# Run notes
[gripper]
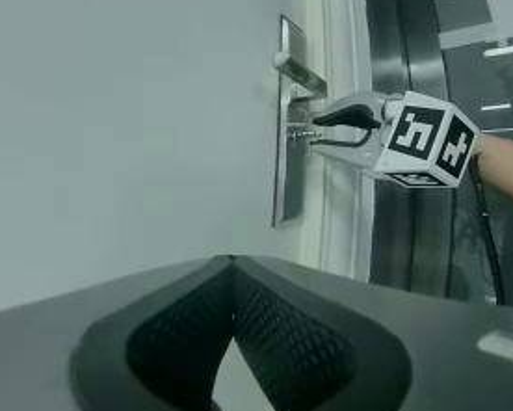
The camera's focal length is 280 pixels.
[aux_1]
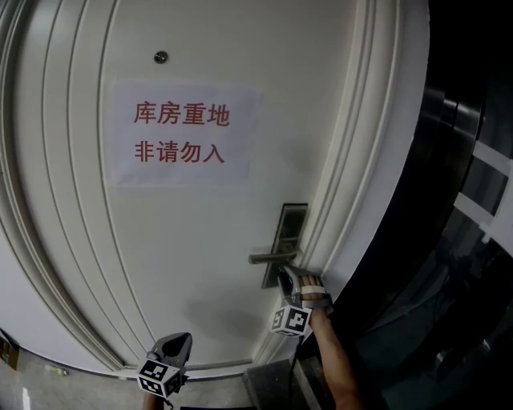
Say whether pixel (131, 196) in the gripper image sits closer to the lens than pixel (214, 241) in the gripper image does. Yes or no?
Yes.
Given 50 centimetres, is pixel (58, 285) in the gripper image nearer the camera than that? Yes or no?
Yes.
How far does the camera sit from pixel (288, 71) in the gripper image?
30.8 centimetres.
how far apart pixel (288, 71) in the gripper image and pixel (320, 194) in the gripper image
22.1 centimetres.
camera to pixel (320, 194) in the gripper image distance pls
46.5 centimetres.
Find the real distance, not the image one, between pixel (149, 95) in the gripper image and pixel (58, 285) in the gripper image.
18.4 centimetres.
